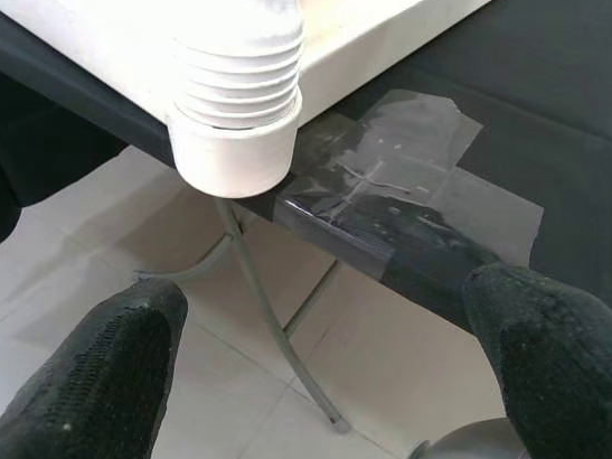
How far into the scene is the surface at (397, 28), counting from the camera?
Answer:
27.5 centimeters
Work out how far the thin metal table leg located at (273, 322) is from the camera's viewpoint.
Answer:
76.8 centimeters
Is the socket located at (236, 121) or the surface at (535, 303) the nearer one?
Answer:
the surface at (535, 303)
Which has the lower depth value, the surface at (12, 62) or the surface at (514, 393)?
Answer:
the surface at (514, 393)
